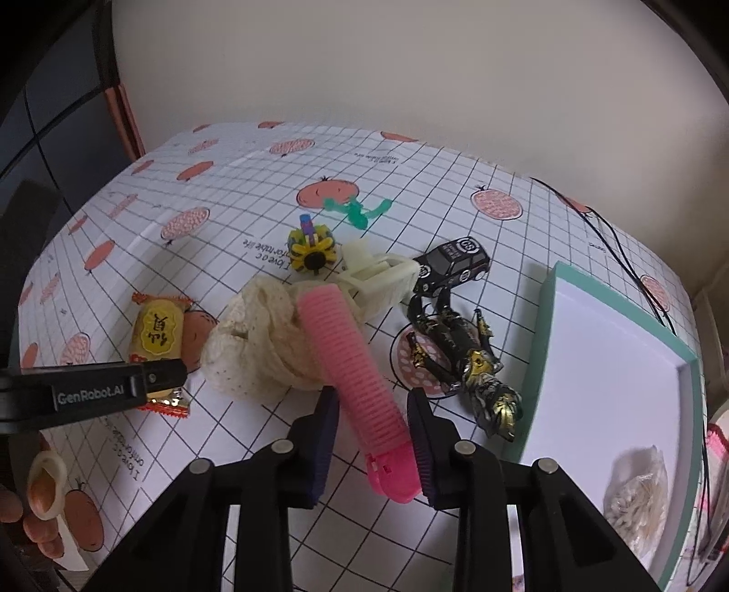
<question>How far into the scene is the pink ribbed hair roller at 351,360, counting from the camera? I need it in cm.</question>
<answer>~12.0 centimetres</answer>
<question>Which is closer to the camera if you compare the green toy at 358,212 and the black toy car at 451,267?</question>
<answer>The black toy car</answer>
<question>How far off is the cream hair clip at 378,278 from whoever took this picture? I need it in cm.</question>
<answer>~18.0 centimetres</answer>
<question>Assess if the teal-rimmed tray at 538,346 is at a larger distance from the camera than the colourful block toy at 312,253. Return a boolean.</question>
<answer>False</answer>
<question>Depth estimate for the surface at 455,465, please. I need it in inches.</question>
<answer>~2.9 inches</answer>
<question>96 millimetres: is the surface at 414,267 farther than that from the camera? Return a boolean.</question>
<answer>True</answer>
